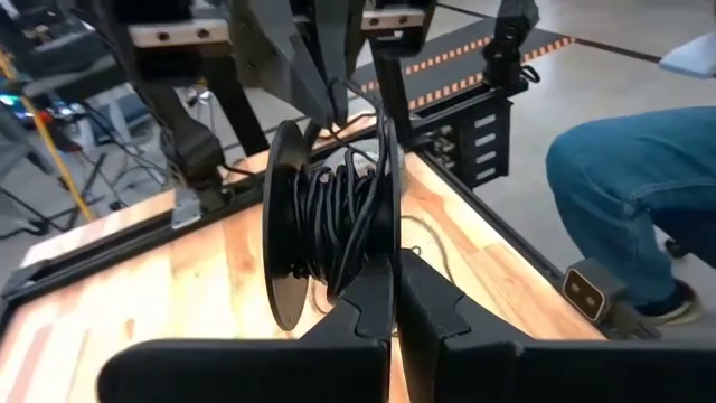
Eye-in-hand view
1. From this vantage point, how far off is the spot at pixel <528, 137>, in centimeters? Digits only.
182.4
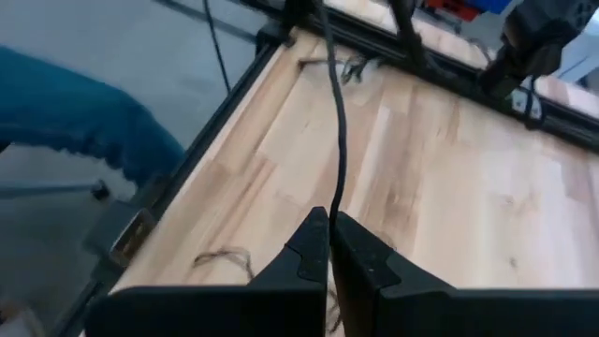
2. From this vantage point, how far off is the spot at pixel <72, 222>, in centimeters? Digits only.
97.7
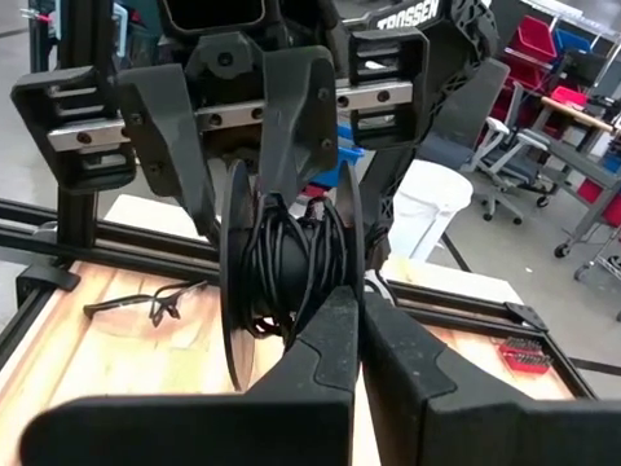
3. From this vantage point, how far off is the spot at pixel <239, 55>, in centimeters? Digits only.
18.2
